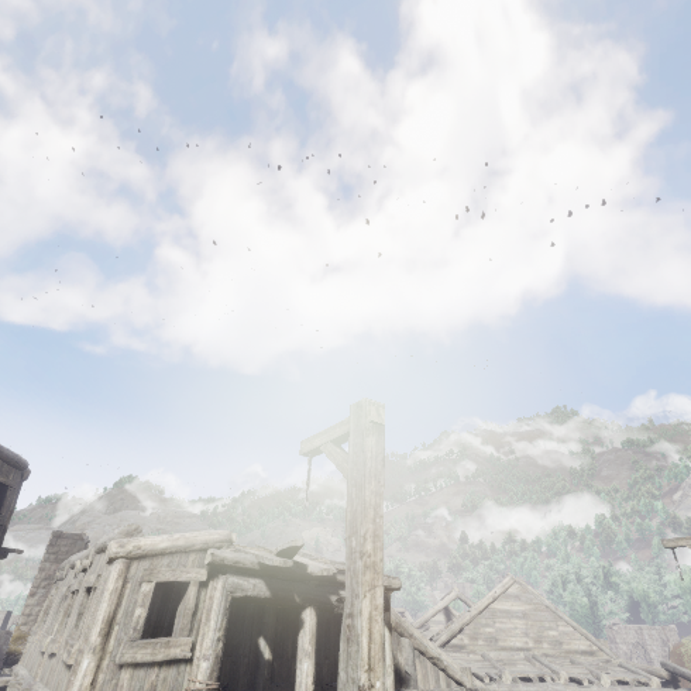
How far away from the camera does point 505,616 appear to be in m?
21.3

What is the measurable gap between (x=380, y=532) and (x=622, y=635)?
5588 cm

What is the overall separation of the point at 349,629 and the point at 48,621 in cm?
1367

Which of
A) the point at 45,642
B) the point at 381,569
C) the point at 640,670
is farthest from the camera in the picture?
the point at 640,670

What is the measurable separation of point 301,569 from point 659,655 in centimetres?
4996

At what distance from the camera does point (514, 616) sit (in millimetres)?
21339

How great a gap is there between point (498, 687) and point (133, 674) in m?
15.4

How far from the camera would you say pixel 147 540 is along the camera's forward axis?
9.46 metres

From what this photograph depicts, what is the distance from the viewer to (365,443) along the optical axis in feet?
16.0

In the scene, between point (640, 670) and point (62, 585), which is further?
point (640, 670)

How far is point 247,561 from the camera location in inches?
396

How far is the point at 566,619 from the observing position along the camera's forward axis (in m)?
21.4

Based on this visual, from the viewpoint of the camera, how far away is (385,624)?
11574 mm

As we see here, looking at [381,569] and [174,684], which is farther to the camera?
[174,684]

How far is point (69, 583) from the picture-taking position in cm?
1302

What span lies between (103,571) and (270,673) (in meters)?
5.19

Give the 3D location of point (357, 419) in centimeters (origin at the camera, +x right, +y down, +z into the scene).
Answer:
(14, 86, 512)

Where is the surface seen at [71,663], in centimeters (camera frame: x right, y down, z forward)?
(-498, 582, 846)

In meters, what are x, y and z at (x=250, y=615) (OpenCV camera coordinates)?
(-2.44, 7.00, 11.89)

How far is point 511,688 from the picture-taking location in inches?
701

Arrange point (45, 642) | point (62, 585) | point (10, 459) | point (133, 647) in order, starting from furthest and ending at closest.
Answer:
point (10, 459) → point (62, 585) → point (45, 642) → point (133, 647)

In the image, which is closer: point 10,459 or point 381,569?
point 381,569

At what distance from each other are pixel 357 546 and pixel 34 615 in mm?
28684
